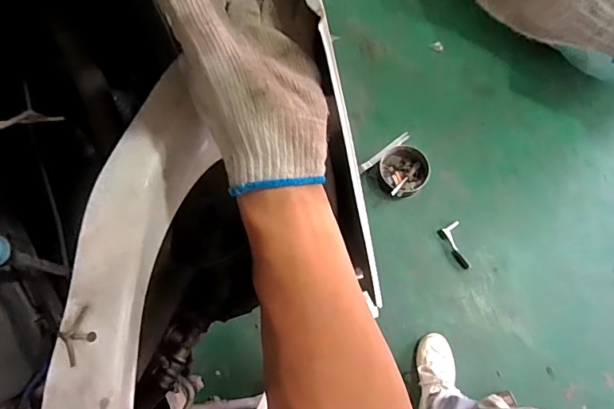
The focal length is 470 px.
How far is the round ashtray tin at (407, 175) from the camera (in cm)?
155.6
